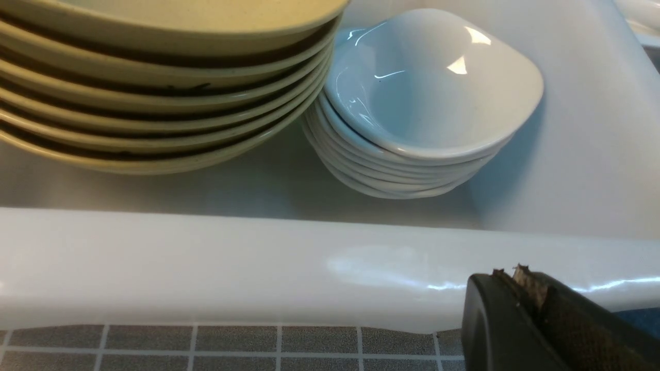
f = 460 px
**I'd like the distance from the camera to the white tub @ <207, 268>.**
14.3 cm

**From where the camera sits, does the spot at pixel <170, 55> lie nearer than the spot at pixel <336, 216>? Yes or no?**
yes

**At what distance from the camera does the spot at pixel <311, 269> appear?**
14.9 cm

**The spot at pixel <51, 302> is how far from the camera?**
13.2 cm

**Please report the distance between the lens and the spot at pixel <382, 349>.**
28.7 cm

